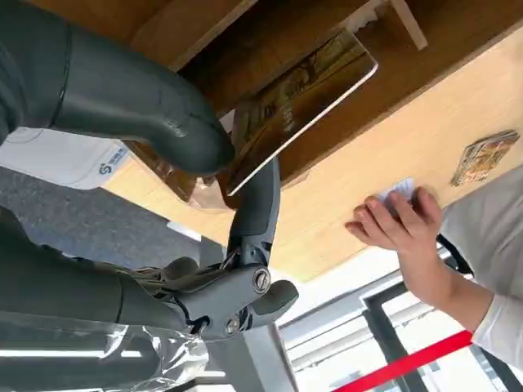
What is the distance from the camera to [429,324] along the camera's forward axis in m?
3.411

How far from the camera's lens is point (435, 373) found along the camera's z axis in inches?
123.59

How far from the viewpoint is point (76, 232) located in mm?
1466

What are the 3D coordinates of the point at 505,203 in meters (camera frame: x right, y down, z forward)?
(0.513, 0.017, 0.779)

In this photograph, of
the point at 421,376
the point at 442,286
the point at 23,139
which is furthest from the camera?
the point at 421,376

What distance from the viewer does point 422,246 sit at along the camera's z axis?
535 millimetres

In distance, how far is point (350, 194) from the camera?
45.1 cm

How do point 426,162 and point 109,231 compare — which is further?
point 109,231

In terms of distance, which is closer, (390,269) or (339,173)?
(339,173)

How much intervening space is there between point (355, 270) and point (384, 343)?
3.150 feet

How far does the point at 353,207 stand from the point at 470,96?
0.184 meters

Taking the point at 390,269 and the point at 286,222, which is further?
the point at 390,269

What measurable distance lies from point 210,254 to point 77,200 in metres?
0.566

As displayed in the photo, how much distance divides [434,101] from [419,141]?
0.193ft

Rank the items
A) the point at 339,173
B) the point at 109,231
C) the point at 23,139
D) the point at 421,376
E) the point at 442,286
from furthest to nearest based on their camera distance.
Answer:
the point at 421,376 → the point at 109,231 → the point at 442,286 → the point at 339,173 → the point at 23,139

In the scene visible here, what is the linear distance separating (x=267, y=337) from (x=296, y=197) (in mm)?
1120

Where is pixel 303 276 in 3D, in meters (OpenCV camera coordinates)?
(0.072, 0.141, 0.623)

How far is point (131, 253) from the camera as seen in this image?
67.31 inches

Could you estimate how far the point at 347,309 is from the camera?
3365 millimetres

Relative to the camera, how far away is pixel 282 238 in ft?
1.582

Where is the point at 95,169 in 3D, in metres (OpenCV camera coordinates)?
(-0.123, -0.020, 0.252)

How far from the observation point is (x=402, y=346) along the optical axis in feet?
10.708

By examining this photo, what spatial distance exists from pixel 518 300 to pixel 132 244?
1461 millimetres
